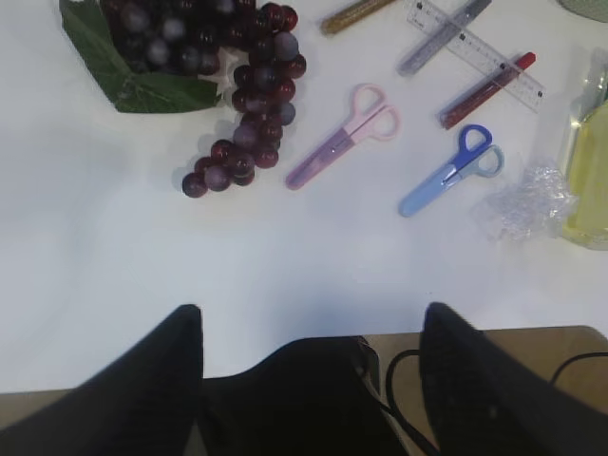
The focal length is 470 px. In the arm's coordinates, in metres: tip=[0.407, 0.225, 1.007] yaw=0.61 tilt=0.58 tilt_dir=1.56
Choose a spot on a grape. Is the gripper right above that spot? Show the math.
Grape: at (193, 185)
Going straight down, the gripper lands at: (194, 282)
Error right in the picture: about -0.007 m
Error up in the picture: about 0.067 m
Picture right, in the arm's axes = (cos(yaw), sin(yaw)) = (cos(0.61), sin(0.61)) = (0.820, 0.573)
Picture up, in the arm's axes = (-sin(yaw), cos(yaw)) = (-0.573, 0.820)
Move = error right * picture right + error up * picture up = -0.007 * (0.820, 0.573) + 0.067 * (-0.573, 0.820) = (-0.044, 0.051) m
New position = tip + move = (0.407, 0.225) + (-0.044, 0.051) = (0.363, 0.276) m
Distance to move = sqrt((-0.044)^2 + 0.051^2) = 0.067 m
Lined up (within 0.02 m)? 0.067 >= 0.02, so no
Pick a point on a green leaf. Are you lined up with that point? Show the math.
Green leaf: at (148, 92)
Going straight down, the gripper lands at: (194, 282)
Error right in the picture: about -0.037 m
Error up in the picture: about 0.126 m
Picture right, in the arm's axes = (cos(yaw), sin(yaw)) = (cos(0.61), sin(0.61)) = (0.820, 0.573)
Picture up, in the arm's axes = (-sin(yaw), cos(yaw)) = (-0.573, 0.820)
Move = error right * picture right + error up * picture up = -0.037 * (0.820, 0.573) + 0.126 * (-0.573, 0.820) = (-0.103, 0.082) m
New position = tip + move = (0.407, 0.225) + (-0.103, 0.082) = (0.304, 0.307) m
Distance to move = sqrt((-0.103)^2 + 0.082^2) = 0.132 m
Lined up (within 0.02 m)? 0.132 >= 0.02, so no
